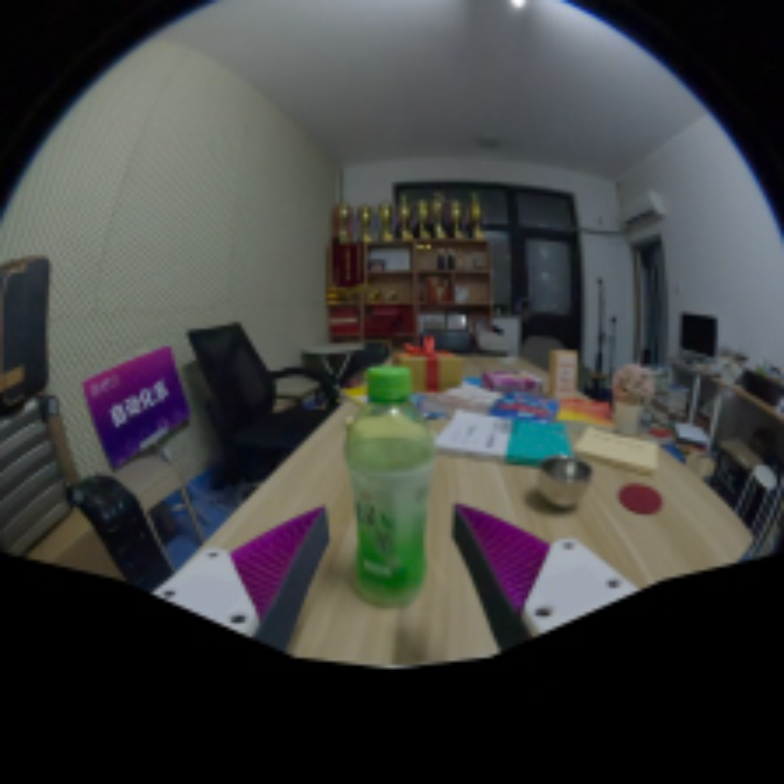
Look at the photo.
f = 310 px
(1) In this image, is the green translucent plastic bottle narrower than 0.1 m? (Y/N)
Solution: Y
(2) What's the range from the camera to the purple sign in m? Just the number.
Solution: 0.962
